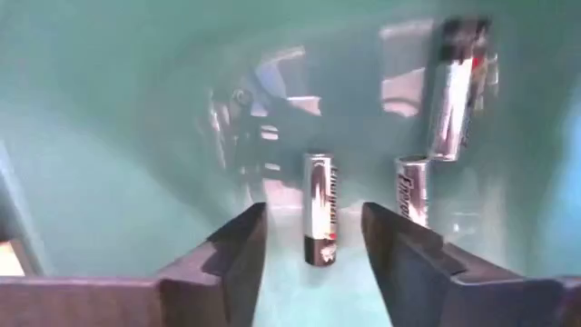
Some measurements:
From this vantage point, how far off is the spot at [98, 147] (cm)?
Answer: 13.1 centimeters.
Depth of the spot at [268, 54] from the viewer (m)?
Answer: The depth is 0.118 meters.
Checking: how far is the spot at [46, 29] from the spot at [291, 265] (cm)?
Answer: Looks like 14.8 centimeters.
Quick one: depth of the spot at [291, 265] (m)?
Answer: Somewhere near 0.142 meters.
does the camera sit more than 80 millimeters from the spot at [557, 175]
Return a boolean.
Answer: true
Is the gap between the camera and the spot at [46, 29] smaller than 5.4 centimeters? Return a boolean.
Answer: false
